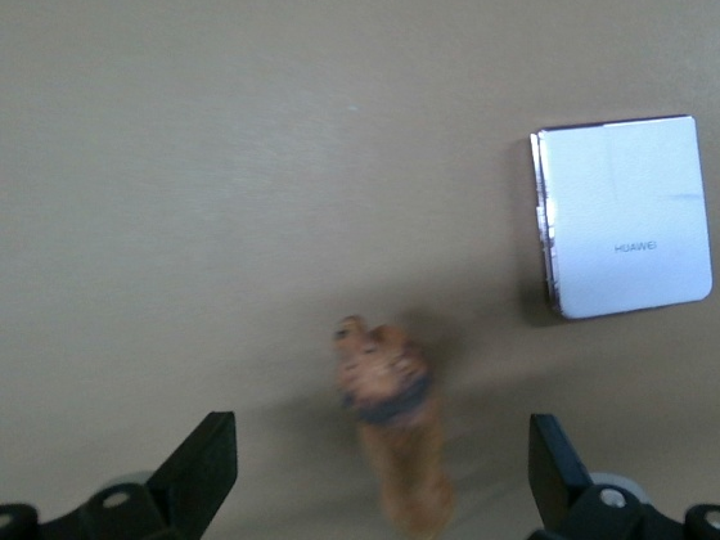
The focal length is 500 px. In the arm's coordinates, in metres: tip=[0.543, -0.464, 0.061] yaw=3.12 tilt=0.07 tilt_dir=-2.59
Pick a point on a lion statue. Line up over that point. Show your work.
Lion statue: at (392, 439)
Going straight down, the gripper lands at: (384, 406)
Offset right in the image ≈ 0.002 m
Offset up in the image ≈ -0.016 m
Image right, in the arm's axes = (cos(yaw), sin(yaw)) = (cos(3.12), sin(3.12)) = (-1.000, 0.022)
Image up, in the arm's axes = (-sin(yaw), cos(yaw)) = (-0.022, -1.000)
Move = offset right · image right + offset up · image up = 0.002 · (-1.000, 0.022) + (-0.016) · (-0.022, -1.000) = (-0.002, 0.016) m
New position = tip + move = (0.543, -0.464) + (-0.002, 0.016) = (0.541, -0.448) m
Length of the move = √((-0.002)² + 0.016²) = 0.016 m
Already lined up (within 0.02 m)? 0.016 < 0.02, so yes
